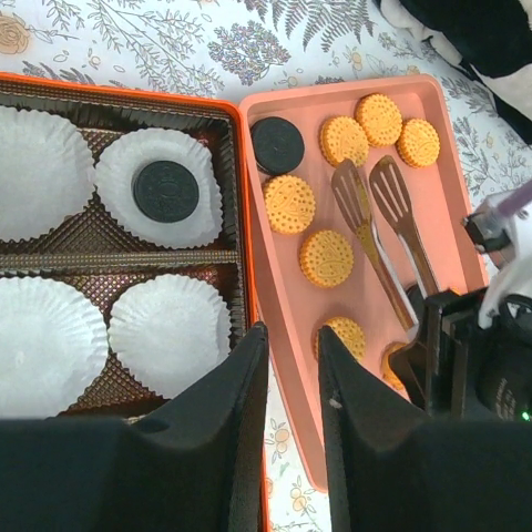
Operator: How far is the golden cookie near [327, 259] from the end of the gripper fingers? In millimeters, please. Number only.
Robot: 250
Operator: Quick check: fingertips to the black cookie near [277, 143], along the approach axis, how far? In millimeters, please. Number only.
Robot: 238
Operator: lateral delta fingertips to the black cookie near [277, 143]
In millimeters, please.
Robot: 17 to the left
Operator: Suppose you drive the end effector forward by 230 mm. Would you still come up short of the pink tray near [297, 305]? (yes/no)
Robot: No
